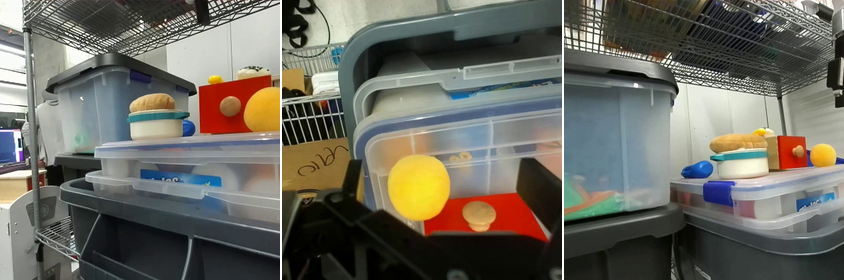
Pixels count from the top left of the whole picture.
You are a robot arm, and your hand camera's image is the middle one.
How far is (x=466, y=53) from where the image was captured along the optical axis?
532 mm

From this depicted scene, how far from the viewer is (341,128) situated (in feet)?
2.415

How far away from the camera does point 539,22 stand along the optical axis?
0.331m

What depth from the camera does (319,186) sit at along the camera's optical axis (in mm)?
536

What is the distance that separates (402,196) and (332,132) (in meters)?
0.504

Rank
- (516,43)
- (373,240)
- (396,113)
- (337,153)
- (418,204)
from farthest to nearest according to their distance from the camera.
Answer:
1. (337,153)
2. (516,43)
3. (396,113)
4. (418,204)
5. (373,240)

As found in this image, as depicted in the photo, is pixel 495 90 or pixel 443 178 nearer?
pixel 443 178

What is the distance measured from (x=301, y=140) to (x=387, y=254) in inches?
27.88

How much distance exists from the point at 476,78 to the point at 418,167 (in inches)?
5.35

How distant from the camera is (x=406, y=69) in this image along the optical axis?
0.421 m

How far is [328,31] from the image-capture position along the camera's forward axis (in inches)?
48.85

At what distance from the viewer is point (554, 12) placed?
328 mm

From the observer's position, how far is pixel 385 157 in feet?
1.047

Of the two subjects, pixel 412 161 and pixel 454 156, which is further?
pixel 454 156

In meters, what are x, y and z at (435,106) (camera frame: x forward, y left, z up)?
(0.316, -0.014, 0.037)

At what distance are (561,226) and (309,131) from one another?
2.326ft

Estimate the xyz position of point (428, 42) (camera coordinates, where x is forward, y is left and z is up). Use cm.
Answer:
(55.2, -1.0, 18.6)
